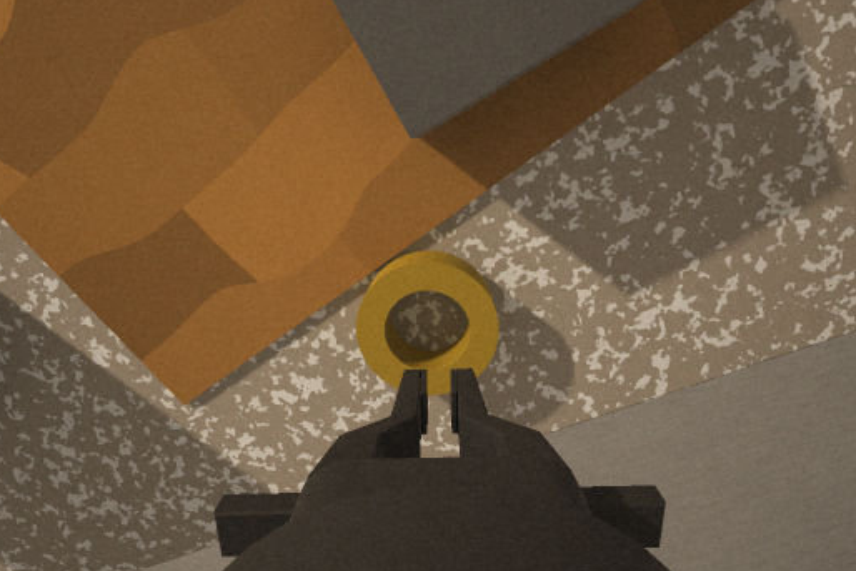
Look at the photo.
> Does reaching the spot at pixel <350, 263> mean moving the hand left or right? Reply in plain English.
left
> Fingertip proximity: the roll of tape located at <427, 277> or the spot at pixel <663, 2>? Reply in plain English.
Closest is the roll of tape located at <427, 277>.
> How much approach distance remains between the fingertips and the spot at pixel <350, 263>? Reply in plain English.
Roughly 0.055 metres ahead of the tips.
